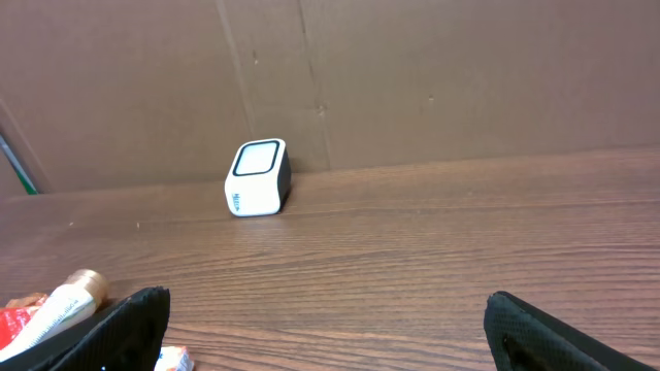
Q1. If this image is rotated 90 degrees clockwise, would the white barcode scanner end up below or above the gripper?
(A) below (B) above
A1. (B) above

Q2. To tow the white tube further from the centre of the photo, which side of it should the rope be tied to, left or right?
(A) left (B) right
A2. (A) left

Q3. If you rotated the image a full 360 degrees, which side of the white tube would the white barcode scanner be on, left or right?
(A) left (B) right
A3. (B) right

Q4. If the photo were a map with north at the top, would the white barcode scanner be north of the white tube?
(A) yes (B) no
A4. (A) yes

